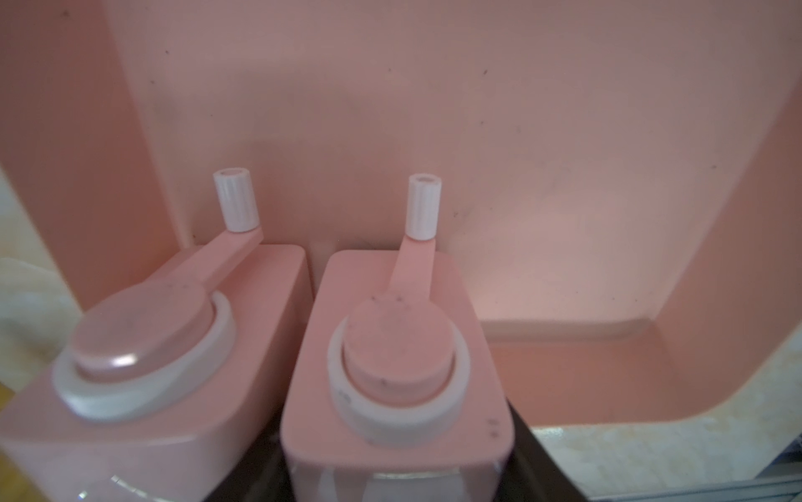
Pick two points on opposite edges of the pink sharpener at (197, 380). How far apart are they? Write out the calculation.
Physical size ≈ 4.8 cm
Edge pixels: (108, 298), (256, 435)
Size in the image = √((256 - 108)² + (435 - 298)²) = 202 px
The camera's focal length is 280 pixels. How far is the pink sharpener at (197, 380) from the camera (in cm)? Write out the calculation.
Depth = focal length · physical size / size in the image = 280 · 4.8 / 202 = 6.7 cm
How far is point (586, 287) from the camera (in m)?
0.150
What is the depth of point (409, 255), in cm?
9.9
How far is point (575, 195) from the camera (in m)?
0.125
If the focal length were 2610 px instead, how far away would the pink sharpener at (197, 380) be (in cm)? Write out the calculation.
Depth = focal length · physical size / size in the image = 2610 · 4.8 / 202 = 62.0 cm
